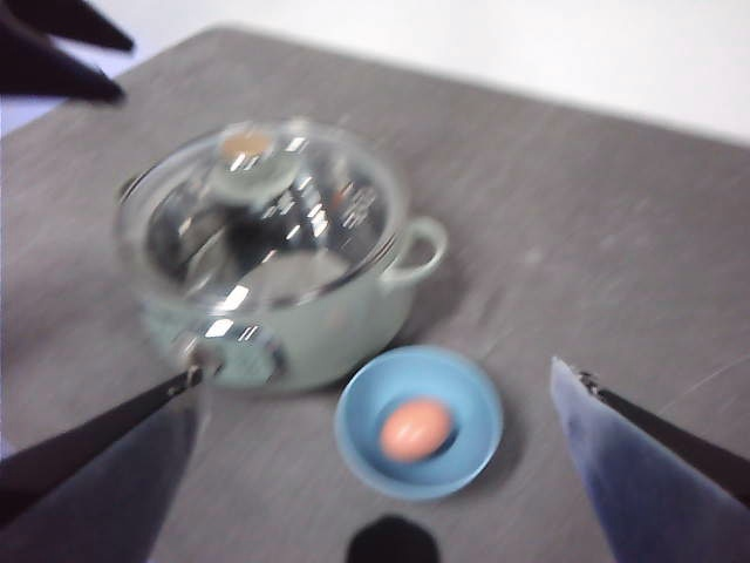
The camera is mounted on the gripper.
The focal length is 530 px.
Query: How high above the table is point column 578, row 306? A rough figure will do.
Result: Its height is 0 cm.
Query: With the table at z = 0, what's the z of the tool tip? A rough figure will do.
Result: I'd estimate 30 cm.
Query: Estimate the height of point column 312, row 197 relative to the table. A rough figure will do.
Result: Its height is 8 cm.
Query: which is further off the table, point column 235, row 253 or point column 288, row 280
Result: It's point column 235, row 253.
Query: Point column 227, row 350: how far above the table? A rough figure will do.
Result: Its height is 10 cm.
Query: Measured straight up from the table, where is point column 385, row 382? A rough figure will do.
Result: Its height is 3 cm.
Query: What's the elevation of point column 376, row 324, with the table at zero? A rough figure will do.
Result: Its height is 7 cm.
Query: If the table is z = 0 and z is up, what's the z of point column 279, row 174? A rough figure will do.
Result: It's 16 cm up.
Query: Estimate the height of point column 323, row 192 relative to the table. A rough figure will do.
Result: Its height is 9 cm.
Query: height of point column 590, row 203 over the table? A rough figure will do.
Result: It's 0 cm up.
